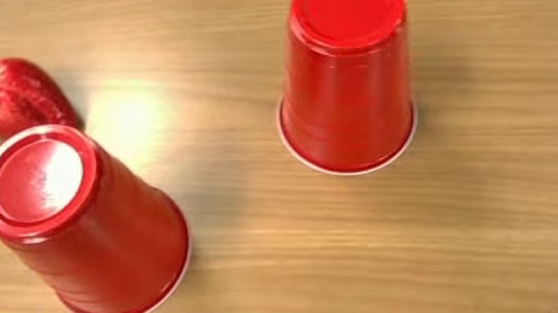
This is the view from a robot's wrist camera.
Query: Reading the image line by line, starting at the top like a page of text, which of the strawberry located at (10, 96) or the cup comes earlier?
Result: the strawberry
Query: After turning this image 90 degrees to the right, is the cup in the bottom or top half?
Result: top
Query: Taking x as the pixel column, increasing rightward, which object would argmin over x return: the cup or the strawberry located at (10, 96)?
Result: the strawberry
